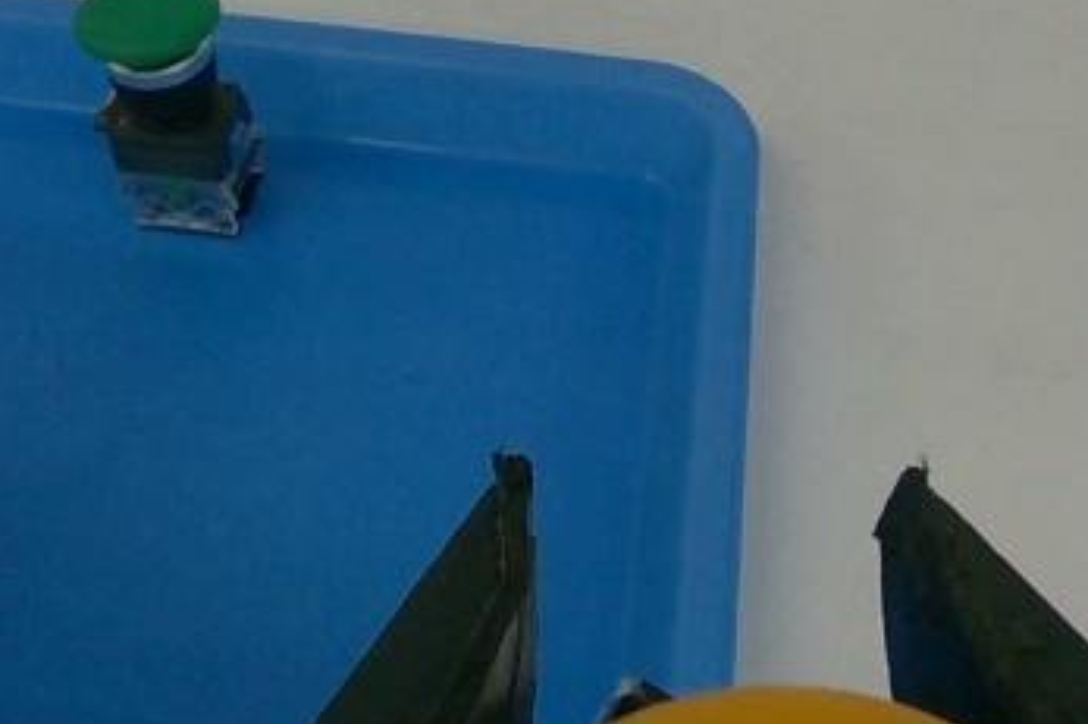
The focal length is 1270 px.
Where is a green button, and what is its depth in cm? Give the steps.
Pixel: (142, 20)
Endpoints: (76, 20), (217, 20)
Apparent size = 217 - 76 = 141 px
Physical size ≈ 3.7 cm
Distance = focal length * physical size / apparent size = 1270 * 3.7 / 141 = 33.3 cm
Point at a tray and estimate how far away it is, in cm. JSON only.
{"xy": [108, 484], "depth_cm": 32.8}
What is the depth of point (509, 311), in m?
0.370
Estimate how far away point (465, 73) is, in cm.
39.5
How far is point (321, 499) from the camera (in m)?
0.327
